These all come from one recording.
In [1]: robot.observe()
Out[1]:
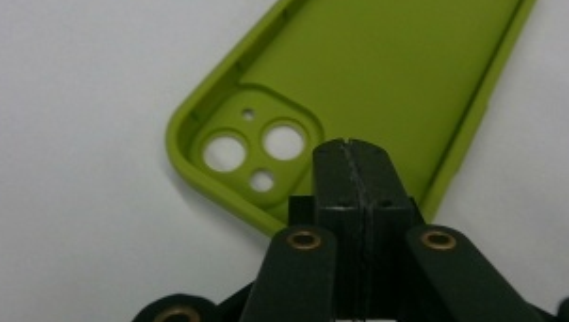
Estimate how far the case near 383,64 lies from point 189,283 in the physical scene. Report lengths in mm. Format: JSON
{"answer_mm": 93}
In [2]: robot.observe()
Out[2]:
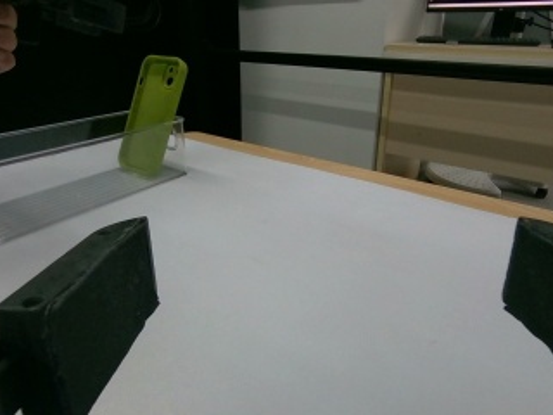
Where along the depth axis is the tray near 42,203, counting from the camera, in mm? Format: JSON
{"answer_mm": 370}
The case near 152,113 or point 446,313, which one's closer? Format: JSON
{"answer": "point 446,313"}
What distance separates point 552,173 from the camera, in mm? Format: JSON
{"answer_mm": 1205}
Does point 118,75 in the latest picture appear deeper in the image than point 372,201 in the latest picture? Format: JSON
{"answer": true}
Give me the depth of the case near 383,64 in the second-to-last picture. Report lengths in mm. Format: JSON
{"answer_mm": 139}
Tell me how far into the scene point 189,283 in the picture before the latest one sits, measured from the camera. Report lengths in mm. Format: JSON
{"answer_mm": 110}
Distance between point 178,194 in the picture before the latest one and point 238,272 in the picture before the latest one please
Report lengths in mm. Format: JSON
{"answer_mm": 28}
